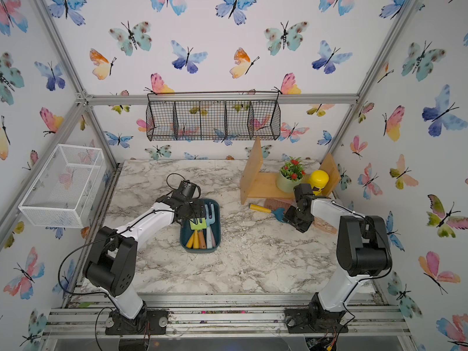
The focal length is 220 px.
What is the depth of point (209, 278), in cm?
85.1
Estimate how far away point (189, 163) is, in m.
1.24
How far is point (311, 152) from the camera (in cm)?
122.3
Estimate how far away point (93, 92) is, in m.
0.95
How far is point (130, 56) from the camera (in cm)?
84.1
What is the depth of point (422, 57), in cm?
68.9
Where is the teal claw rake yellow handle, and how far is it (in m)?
(196, 235), 0.921 m
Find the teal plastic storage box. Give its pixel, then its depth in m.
(186, 231), 0.958 m
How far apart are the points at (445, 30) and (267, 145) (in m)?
0.73
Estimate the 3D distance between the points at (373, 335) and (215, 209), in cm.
70.8
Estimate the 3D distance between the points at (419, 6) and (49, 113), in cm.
127.9
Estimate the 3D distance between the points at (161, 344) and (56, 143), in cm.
76.8
